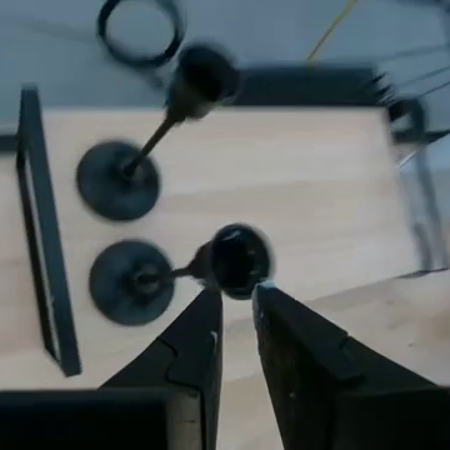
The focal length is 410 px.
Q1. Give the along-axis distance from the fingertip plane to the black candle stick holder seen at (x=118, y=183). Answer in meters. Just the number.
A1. 0.209

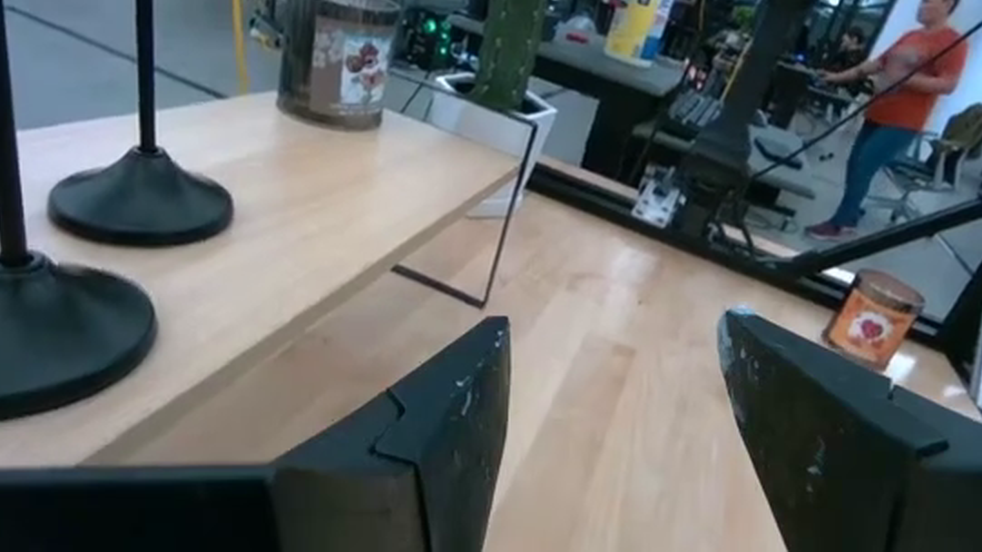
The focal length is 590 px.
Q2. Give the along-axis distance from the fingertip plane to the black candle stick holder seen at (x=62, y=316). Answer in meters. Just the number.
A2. 0.062

